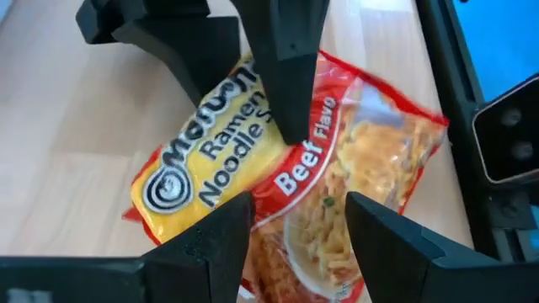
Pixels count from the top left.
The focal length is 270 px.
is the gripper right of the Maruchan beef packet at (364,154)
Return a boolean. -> false
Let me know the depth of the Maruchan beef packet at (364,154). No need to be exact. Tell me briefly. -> 5 in or so.
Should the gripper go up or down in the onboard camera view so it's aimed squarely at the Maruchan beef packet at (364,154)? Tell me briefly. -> Direction: up.
